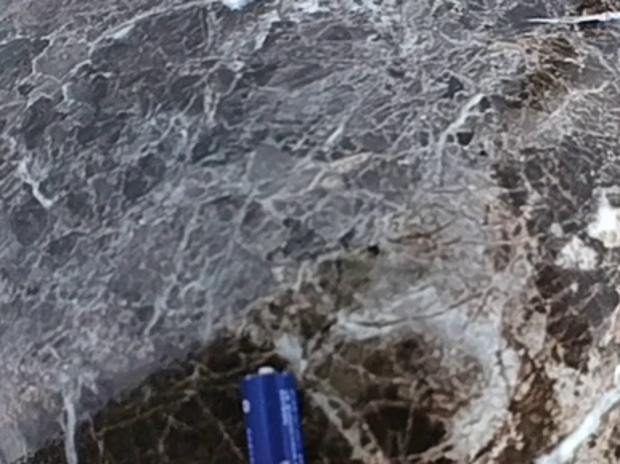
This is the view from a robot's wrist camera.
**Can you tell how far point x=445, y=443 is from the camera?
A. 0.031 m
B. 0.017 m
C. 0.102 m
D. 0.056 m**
C. 0.102 m

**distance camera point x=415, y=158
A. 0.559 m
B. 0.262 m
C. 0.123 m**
C. 0.123 m

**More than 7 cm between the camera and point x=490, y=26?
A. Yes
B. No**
A. Yes

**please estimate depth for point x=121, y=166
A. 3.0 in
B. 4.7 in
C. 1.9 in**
B. 4.7 in

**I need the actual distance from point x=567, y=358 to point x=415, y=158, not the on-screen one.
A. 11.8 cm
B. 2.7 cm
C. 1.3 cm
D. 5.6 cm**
D. 5.6 cm

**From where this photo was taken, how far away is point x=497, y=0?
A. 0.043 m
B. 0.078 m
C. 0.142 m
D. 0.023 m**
C. 0.142 m

